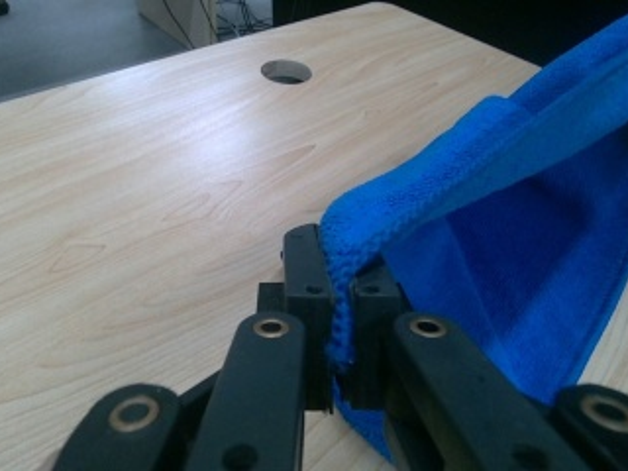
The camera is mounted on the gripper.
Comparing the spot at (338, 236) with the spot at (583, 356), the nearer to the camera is the spot at (338, 236).
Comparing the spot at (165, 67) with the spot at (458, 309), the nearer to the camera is the spot at (458, 309).
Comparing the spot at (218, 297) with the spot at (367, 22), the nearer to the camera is the spot at (218, 297).
